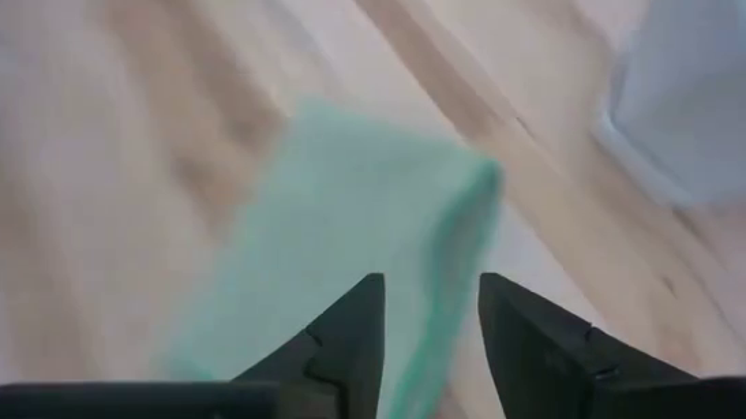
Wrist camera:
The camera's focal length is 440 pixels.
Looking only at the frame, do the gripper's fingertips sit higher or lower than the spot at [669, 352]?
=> Higher.
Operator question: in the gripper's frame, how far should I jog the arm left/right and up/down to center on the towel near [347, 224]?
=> Left: 38 millimetres / down: 49 millimetres.
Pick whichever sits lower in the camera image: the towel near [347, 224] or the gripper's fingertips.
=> The gripper's fingertips.
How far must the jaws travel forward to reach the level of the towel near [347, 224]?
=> ~163 millimetres.
